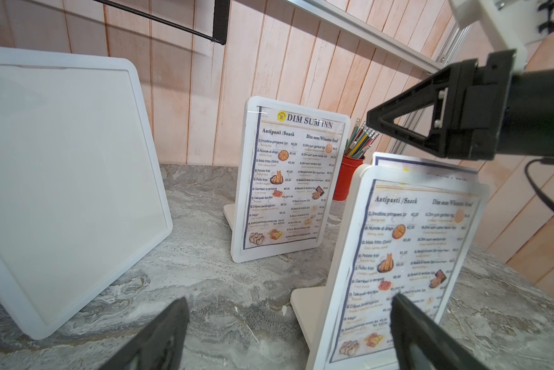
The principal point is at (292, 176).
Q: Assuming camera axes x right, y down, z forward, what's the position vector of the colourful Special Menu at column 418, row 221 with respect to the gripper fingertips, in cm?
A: [11.7, -1.9, 9.8]
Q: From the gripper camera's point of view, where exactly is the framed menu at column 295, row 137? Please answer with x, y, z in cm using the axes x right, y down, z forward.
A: [0.8, -5.6, 27.7]
